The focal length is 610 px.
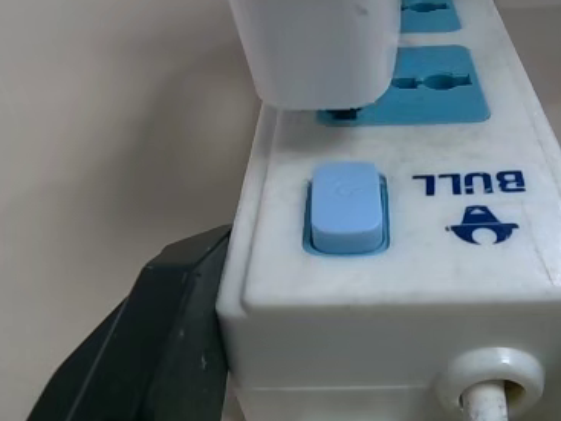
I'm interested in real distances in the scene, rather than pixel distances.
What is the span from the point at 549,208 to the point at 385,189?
0.026 meters

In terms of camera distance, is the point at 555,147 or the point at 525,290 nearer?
the point at 525,290

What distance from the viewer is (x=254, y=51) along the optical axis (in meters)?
0.092

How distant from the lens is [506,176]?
98 mm

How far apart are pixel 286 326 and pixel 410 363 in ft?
0.066

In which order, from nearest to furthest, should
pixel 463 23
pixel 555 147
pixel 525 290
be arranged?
pixel 525 290 → pixel 555 147 → pixel 463 23

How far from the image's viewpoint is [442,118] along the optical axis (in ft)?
0.371

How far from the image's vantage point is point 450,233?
9.0 cm

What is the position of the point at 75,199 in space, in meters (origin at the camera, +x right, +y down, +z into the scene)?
(-0.051, -0.003, 0.157)

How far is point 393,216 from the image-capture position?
0.094m

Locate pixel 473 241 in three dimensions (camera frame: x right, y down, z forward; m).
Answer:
(0.029, 0.005, 0.088)

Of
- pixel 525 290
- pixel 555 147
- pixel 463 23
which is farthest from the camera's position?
pixel 463 23

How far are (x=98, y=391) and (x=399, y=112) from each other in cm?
7.6

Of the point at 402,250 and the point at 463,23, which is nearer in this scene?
the point at 402,250

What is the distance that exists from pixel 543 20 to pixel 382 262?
18.8 centimetres

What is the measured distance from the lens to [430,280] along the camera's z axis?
8.4 cm

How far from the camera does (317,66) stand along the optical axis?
3.64 inches

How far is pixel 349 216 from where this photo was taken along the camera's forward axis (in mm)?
90

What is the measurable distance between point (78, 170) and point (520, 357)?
124mm

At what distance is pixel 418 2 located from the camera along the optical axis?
166 mm

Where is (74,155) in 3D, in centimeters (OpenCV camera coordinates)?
(-5.6, -1.5, 17.2)

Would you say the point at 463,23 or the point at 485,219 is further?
the point at 463,23
